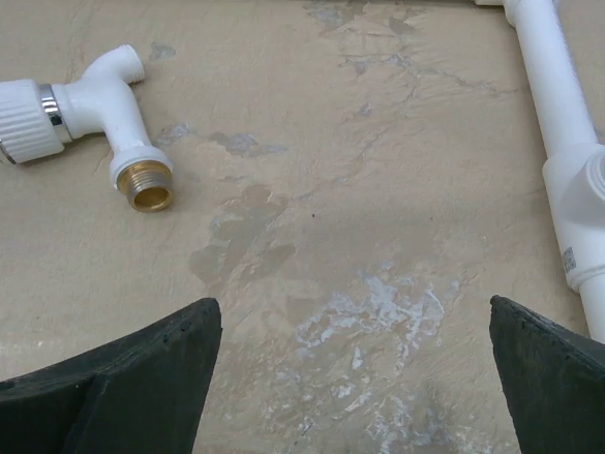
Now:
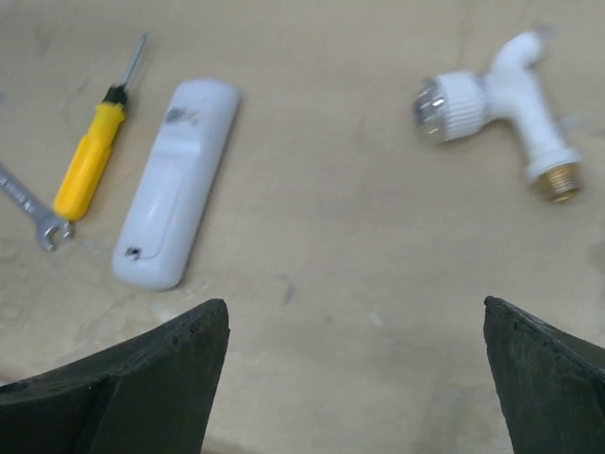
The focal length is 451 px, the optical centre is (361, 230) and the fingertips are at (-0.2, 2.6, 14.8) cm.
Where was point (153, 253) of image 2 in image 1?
out of view
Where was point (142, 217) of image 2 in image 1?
out of view
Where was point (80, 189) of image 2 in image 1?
out of view
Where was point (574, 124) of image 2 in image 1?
[185, 132]
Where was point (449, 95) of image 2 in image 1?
out of view
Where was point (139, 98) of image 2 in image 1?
out of view
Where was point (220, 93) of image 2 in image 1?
out of view
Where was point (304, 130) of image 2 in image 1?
out of view
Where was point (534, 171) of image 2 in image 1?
[112, 176]
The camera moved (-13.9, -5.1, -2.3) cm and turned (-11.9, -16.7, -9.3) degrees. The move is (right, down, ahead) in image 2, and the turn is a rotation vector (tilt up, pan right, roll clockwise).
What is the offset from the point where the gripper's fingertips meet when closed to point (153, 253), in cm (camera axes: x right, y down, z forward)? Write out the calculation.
Match in image 1: out of view, so can't triangulate
Depth by eye: about 26.1 cm
Right of the camera = (x - centre x) * depth / focal length = (153 - 361) * 26.1 / 451 = -12.0 cm
Down from the camera = (y - centre y) * depth / focal length = (253 - 230) * 26.1 / 451 = 1.3 cm
Offset = (right, down, depth) - fingertips = (-12.0, 1.3, 26.1) - (-0.2, 2.6, 14.8) = (-11.8, -1.3, 11.3) cm
Between the fingers? no
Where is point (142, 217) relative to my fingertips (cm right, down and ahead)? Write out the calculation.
Match in image 1: out of view, so can't triangulate
Depth by eye: about 26.8 cm
Right of the camera = (x - centre x) * depth / focal length = (142 - 361) * 26.8 / 451 = -13.0 cm
Down from the camera = (y - centre y) * depth / focal length = (217 - 230) * 26.8 / 451 = -0.8 cm
Offset = (right, down, depth) - fingertips = (-13.0, -0.8, 26.8) - (-0.2, 2.6, 14.8) = (-12.8, -3.4, 12.0) cm
Between the fingers? no
